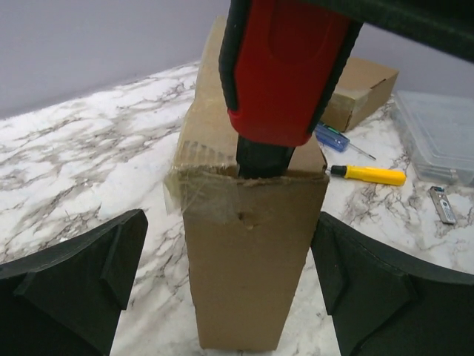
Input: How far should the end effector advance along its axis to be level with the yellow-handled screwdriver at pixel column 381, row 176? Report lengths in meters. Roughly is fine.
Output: 0.18 meters
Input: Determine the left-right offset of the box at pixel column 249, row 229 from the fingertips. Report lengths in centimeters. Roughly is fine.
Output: 1 centimeter to the right
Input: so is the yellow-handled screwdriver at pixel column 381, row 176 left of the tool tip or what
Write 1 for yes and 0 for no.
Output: 0
